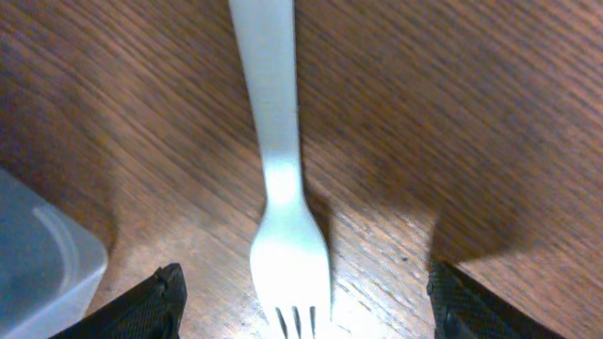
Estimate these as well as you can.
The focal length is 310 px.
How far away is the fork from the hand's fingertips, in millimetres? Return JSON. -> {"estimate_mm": 9}
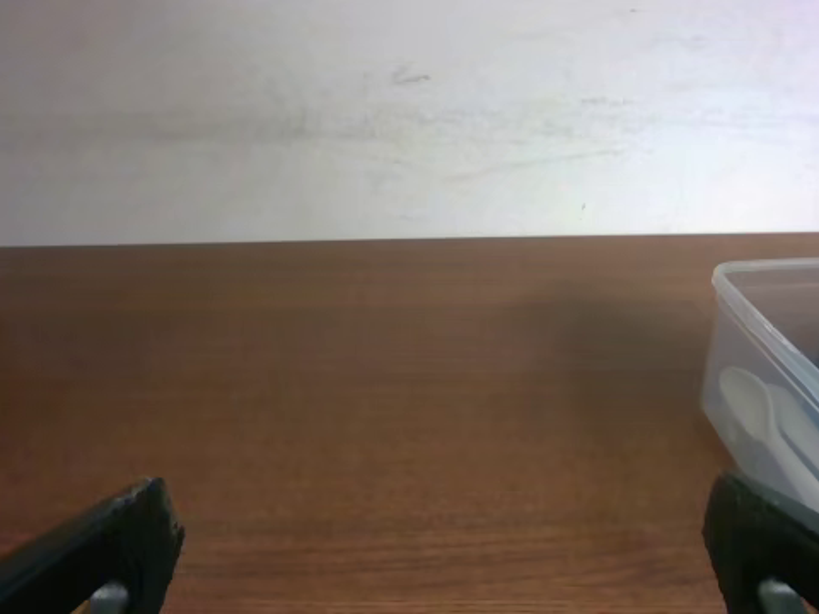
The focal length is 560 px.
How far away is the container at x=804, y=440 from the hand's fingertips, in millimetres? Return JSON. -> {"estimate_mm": 241}
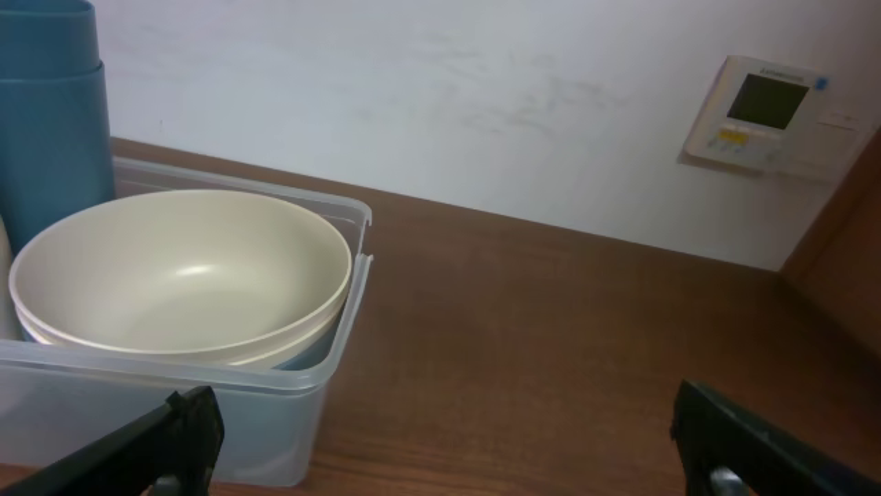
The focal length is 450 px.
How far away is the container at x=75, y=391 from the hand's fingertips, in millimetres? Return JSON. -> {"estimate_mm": 171}
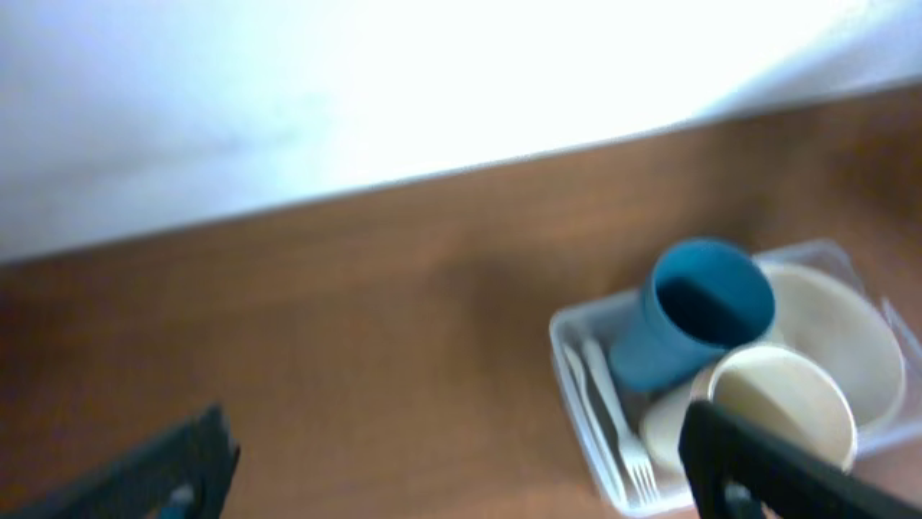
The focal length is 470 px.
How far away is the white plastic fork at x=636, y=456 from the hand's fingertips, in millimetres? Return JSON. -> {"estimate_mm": 447}
